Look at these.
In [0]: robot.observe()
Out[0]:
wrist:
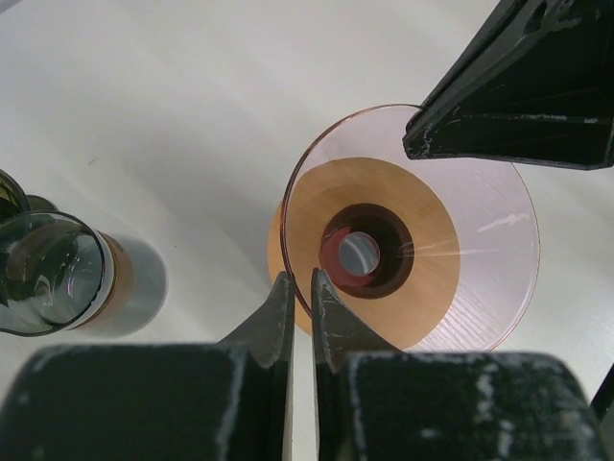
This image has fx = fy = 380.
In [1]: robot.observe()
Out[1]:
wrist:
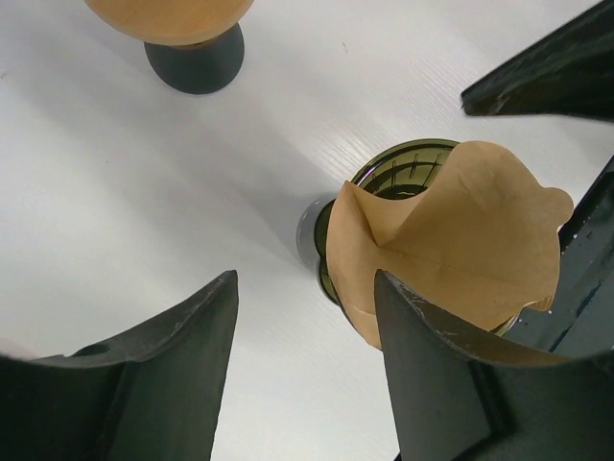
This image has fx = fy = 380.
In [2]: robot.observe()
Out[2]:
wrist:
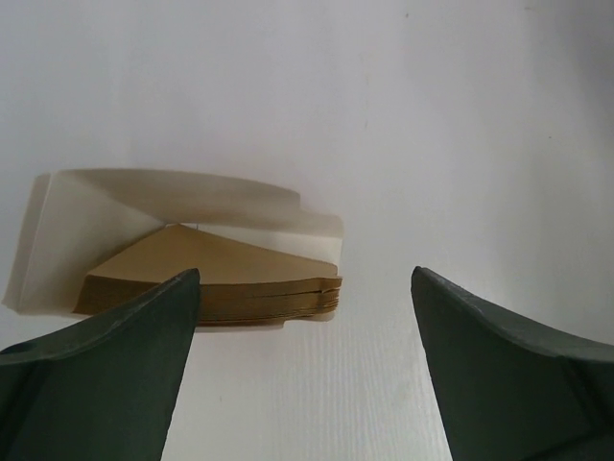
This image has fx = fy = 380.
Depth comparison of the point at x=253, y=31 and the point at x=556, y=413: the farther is the point at x=253, y=31.
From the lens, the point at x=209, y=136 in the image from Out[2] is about 277 mm away.
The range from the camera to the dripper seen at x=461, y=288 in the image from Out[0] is 217 mm.
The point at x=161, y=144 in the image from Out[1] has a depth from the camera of 347 mm.
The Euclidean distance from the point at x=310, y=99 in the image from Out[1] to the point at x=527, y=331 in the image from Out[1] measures 340 mm.
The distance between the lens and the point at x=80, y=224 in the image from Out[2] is 248 mm.
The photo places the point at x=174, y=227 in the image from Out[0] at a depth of 350 mm.
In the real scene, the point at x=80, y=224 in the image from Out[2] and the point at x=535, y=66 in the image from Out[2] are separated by 366 mm, point to point.
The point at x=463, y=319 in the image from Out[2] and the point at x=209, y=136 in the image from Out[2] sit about 230 mm from each other.
